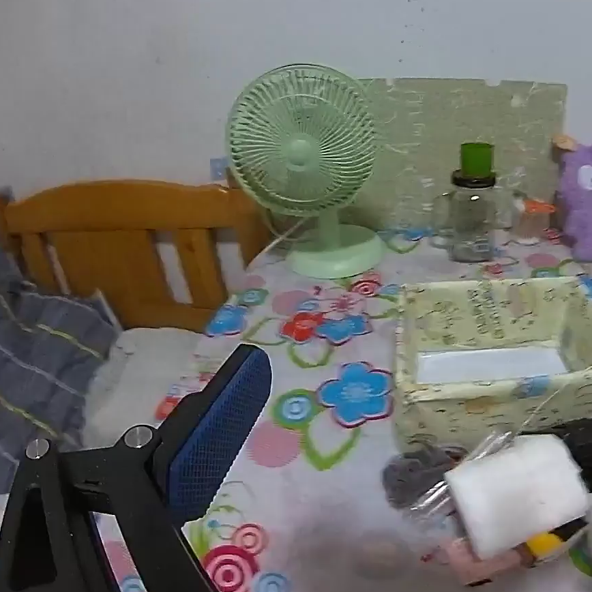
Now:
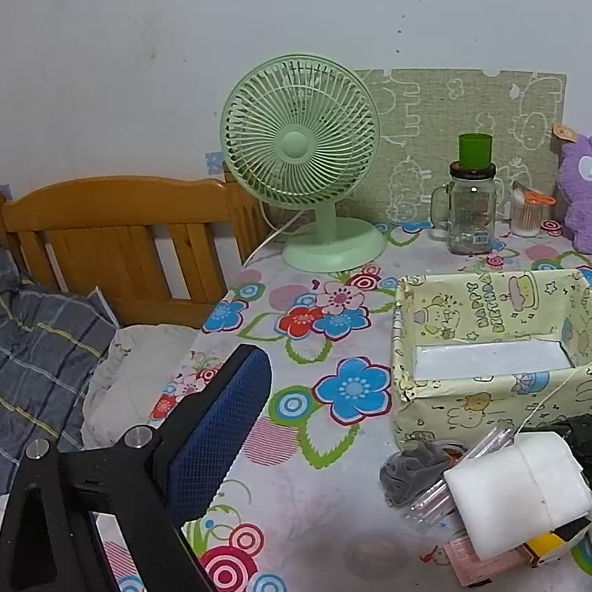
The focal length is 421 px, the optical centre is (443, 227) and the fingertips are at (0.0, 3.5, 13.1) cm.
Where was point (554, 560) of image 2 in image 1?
[552, 561]
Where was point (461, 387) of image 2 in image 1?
[462, 390]
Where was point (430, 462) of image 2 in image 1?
[431, 464]
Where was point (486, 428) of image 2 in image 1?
[486, 431]
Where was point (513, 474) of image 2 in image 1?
[512, 476]
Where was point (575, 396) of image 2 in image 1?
[574, 400]
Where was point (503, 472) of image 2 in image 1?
[502, 474]
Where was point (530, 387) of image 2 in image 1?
[530, 390]
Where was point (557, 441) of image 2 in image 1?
[556, 444]
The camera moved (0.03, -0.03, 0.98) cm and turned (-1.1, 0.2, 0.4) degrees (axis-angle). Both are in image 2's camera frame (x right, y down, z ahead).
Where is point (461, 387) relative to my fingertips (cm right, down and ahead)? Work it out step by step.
In image 1: (462, 390)
Lens distortion: small
Without the rotation = (462, 390) rotated by (1.1, -0.2, -0.4) degrees = (461, 381)
Parallax in y = 381 − 387 = -6 px, too small to triangulate
Depth ≈ 28.9 cm
Right of the camera ≈ 1.3 cm
Down from the camera ≈ 11.5 cm
From the fingertips = (right, down, depth) − fingertips = (1.3, 11.5, 28.9) − (0.0, 3.5, 13.1) = (1.3, 8.0, 15.8) cm
Would closing now pinch that exact spot? no
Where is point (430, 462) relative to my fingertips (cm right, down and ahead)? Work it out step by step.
In image 1: (431, 464)
Lens distortion: too large to triangulate
Depth ≈ 27.4 cm
Right of the camera ≈ -1.0 cm
Down from the camera ≈ 17.2 cm
From the fingertips = (right, down, depth) − fingertips = (-1.0, 17.2, 27.4) − (0.0, 3.5, 13.1) = (-1.0, 13.7, 14.3) cm
Would closing now pinch that exact spot? no
